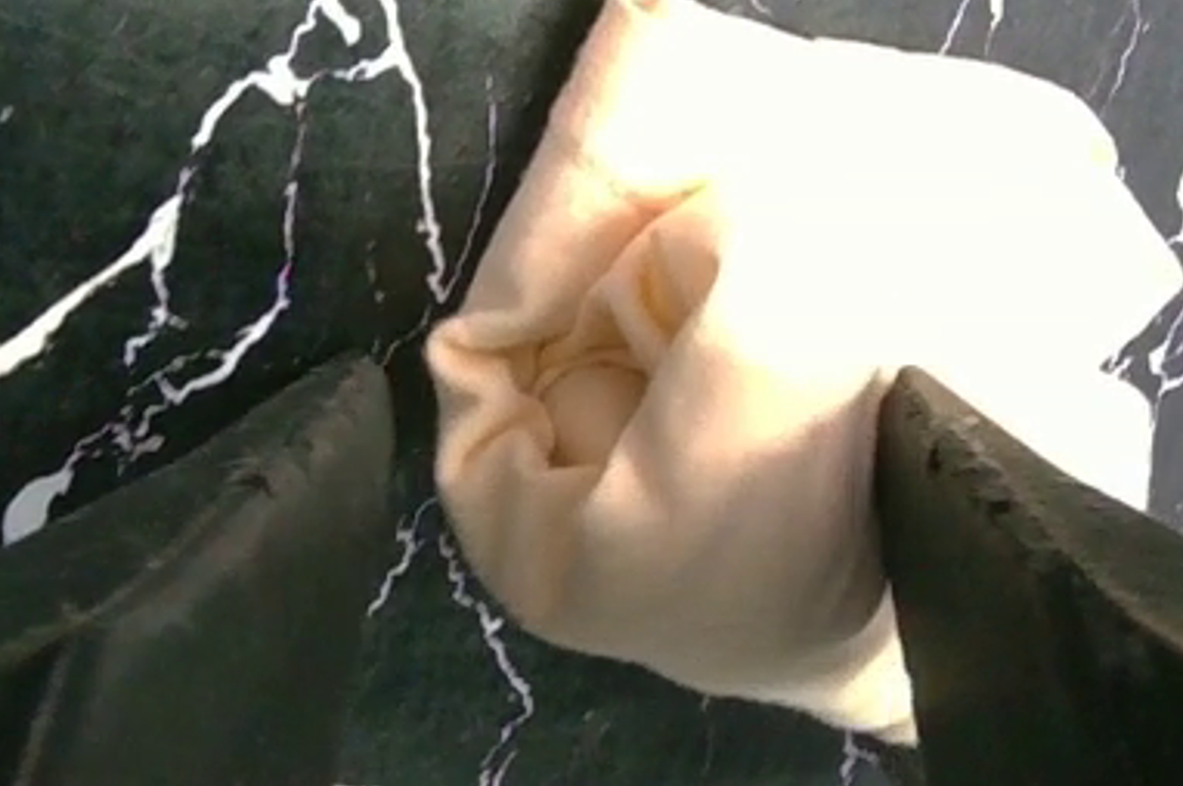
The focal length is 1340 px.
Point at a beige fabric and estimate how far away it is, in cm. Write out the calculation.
Location: (819, 215)
Edge pixels: (716, 690), (883, 49)
Size in the image = √((883 − 716)² + (690 − 49)²) = 662 px
True size ≈ 7.4 cm
Depth = focal length × true size ÷ size in the image = 1340 × 7.4 ÷ 662 = 15.0 cm
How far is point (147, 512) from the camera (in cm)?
9.8
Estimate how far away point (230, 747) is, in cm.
9.3
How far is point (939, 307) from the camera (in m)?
0.145
